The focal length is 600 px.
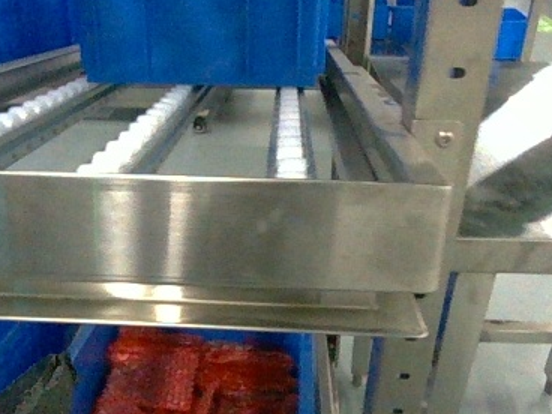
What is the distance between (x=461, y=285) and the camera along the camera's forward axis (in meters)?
0.571

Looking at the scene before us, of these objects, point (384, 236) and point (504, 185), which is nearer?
point (384, 236)

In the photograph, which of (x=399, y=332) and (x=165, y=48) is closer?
(x=399, y=332)

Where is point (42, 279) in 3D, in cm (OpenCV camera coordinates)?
(-14.2, 4.4, 36.0)

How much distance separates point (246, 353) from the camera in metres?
0.928

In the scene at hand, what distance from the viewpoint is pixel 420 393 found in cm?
59.1

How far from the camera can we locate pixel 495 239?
539 mm

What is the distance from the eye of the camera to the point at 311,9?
76.4 cm

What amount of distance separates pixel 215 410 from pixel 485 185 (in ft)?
1.633

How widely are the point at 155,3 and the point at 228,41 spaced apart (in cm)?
10.4

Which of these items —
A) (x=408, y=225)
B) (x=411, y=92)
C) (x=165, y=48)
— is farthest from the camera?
(x=165, y=48)

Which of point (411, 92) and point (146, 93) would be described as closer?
point (411, 92)

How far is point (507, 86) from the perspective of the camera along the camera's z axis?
96.0 cm

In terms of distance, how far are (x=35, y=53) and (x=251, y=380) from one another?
2.049 ft

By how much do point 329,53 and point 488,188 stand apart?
1.478ft

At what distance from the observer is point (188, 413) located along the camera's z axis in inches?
33.66

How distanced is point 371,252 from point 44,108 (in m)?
0.491

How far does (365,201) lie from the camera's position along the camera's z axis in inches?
13.18

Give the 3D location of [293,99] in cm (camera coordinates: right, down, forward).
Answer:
(1.9, -12.7, 72.6)

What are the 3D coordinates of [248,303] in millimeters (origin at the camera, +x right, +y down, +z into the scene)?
(-18, 59, 365)

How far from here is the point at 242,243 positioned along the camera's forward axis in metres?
0.345

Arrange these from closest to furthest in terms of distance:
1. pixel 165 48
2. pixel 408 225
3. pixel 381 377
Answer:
pixel 408 225, pixel 381 377, pixel 165 48

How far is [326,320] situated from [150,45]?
21.58 inches
